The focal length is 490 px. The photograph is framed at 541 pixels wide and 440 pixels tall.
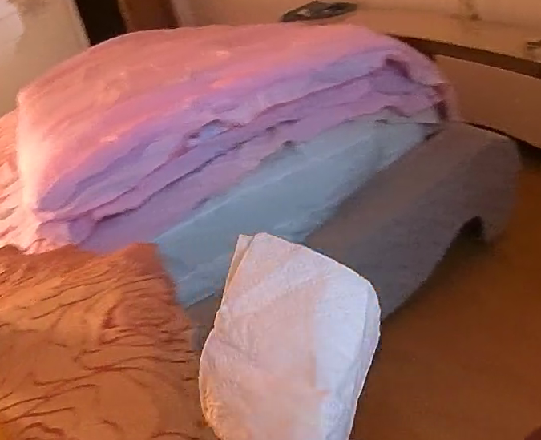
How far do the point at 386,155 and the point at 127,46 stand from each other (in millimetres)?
1186

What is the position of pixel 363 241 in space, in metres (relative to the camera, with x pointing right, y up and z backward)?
(0.175, -0.038, -0.926)

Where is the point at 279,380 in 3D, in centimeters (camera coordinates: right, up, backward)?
(0.2, -3.1, -9.2)

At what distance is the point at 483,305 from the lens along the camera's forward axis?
3.411 feet

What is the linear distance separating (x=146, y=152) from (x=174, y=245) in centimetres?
16.8

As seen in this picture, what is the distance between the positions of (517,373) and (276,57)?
0.79 m

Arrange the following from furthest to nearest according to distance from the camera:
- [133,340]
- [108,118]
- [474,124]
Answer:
[474,124], [108,118], [133,340]

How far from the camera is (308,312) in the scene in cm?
9.7

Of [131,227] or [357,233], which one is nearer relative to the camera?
[131,227]

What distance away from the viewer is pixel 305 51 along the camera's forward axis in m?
0.96

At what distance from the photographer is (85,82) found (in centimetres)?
133.6

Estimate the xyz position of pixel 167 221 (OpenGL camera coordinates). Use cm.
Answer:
(-17.3, 0.1, -82.9)

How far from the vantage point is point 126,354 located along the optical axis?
0.981 ft

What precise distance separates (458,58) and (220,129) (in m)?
1.08

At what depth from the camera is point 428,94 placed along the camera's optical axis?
108.9cm

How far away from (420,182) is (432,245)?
15.1 cm

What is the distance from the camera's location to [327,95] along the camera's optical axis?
949 mm

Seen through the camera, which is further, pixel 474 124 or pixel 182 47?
pixel 474 124

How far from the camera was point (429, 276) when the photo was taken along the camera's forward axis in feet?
3.55

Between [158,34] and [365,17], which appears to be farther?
[365,17]

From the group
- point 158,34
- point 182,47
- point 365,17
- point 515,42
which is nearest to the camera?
point 182,47

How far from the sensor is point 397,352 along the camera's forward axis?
988 mm

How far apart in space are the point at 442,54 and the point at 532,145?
0.46 metres
